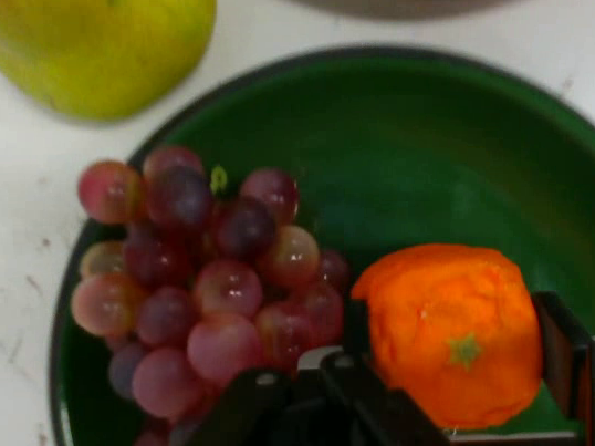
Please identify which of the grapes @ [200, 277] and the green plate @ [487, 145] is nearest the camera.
The grapes

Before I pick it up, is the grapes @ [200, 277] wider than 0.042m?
No

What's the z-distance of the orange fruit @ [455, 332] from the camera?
17.6cm

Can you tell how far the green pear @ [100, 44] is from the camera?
21.1cm

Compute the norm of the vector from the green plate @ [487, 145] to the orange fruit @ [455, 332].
8.5cm

